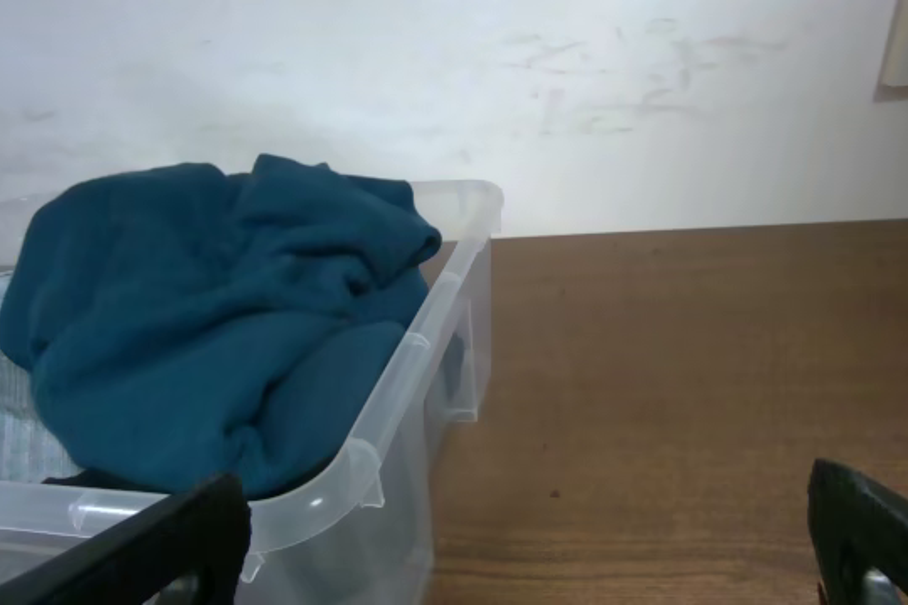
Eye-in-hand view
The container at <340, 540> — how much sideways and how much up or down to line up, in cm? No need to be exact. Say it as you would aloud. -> Left by six centimetres / down by eight centimetres
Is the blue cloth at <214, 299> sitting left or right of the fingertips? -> Left
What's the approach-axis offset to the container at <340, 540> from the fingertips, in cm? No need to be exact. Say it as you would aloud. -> Six centimetres
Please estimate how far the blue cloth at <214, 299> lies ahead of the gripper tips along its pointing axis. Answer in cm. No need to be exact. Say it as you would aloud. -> Thirteen centimetres
